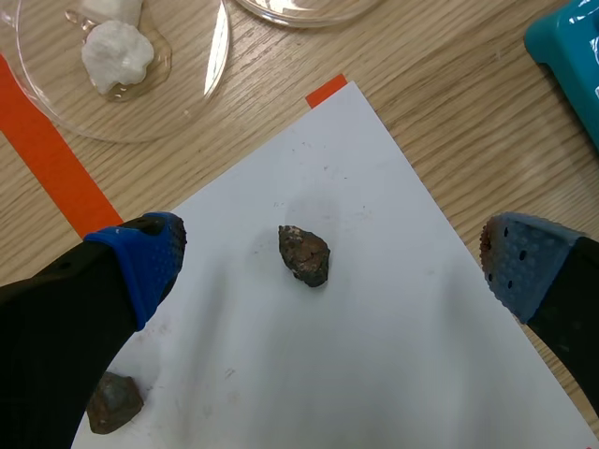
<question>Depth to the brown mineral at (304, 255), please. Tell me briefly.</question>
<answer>The brown mineral at (304, 255) sits about 14.4 cm away.</answer>
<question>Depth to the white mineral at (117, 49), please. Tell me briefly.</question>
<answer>The white mineral at (117, 49) sits about 14.2 cm away.</answer>
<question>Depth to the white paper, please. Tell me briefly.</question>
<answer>The white paper sits about 16.5 cm away.</answer>
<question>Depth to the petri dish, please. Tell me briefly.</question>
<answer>The petri dish sits about 15.7 cm away.</answer>
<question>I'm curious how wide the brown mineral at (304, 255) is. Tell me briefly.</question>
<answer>I'd estimate 1.9 cm.</answer>
